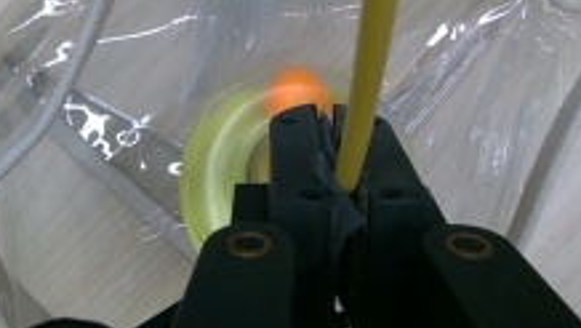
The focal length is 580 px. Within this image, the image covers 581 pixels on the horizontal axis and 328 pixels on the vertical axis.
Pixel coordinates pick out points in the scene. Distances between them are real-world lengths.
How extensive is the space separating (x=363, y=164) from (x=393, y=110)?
0.226m

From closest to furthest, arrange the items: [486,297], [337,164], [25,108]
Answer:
[486,297] < [337,164] < [25,108]

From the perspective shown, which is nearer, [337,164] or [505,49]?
[337,164]

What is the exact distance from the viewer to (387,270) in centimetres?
8.5

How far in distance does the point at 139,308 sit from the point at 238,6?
6.71 inches

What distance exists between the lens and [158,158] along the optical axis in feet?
1.012

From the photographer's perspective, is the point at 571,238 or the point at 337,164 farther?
the point at 571,238

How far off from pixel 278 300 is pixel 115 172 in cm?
25.9

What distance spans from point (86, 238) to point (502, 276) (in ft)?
0.905

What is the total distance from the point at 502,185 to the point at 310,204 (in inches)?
10.08

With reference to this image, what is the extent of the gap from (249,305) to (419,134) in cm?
26.5

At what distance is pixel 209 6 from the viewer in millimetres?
311

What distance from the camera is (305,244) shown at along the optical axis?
88mm

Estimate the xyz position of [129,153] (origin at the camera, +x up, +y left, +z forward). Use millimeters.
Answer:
(6, 86, 308)

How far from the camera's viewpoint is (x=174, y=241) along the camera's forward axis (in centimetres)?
30.9

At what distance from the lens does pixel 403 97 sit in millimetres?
316

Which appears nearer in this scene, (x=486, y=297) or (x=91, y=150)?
(x=486, y=297)

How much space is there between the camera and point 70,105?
0.307 m

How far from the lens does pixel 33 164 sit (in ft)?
1.012

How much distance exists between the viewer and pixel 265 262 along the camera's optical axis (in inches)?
2.85

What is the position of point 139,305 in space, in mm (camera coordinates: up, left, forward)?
(-75, 80, 310)

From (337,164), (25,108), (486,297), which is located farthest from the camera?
(25,108)

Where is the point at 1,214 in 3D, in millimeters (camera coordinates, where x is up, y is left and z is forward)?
(-27, 155, 308)
